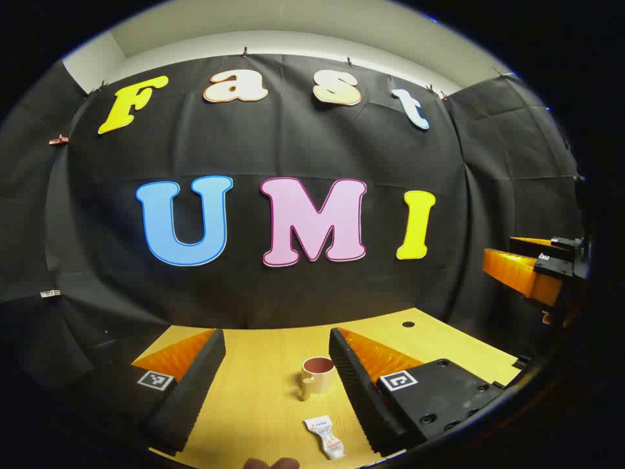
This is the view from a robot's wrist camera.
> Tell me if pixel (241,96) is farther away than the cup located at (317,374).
yes
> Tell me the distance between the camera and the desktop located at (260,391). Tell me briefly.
Roughly 0.377 m from the viewpoint.
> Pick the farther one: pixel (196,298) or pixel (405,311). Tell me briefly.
Pixel (405,311) is more distant.
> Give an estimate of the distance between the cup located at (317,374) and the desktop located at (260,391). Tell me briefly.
Around 0.172 m.
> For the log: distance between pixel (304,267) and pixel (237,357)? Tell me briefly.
Looks like 0.414 m.
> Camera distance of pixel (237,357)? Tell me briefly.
Its depth is about 0.521 m.
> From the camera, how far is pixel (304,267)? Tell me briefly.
It's 0.699 m away.
